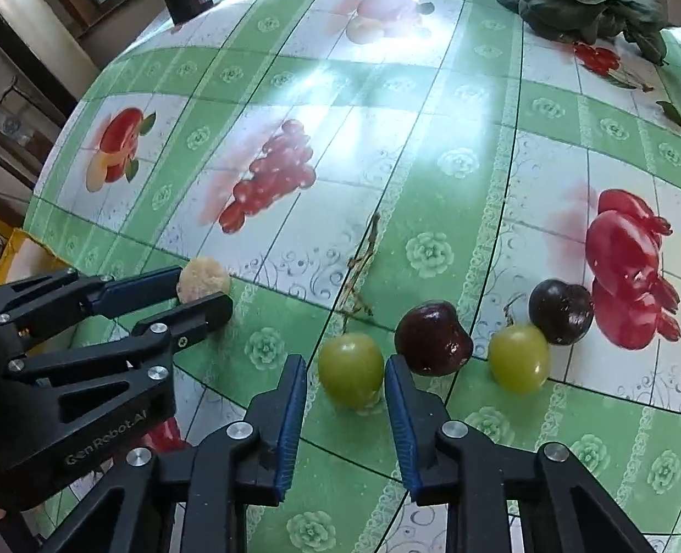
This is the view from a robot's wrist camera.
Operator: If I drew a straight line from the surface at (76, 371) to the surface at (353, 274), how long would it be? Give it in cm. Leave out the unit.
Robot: 12.4
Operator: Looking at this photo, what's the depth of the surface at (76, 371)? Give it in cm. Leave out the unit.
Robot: 8.6
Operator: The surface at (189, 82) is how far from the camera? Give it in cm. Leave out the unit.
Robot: 25.2
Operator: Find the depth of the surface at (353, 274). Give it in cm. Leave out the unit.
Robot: 15.8
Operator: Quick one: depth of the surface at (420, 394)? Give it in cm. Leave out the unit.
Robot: 9.4
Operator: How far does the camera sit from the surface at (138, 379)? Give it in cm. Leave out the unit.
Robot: 9.3
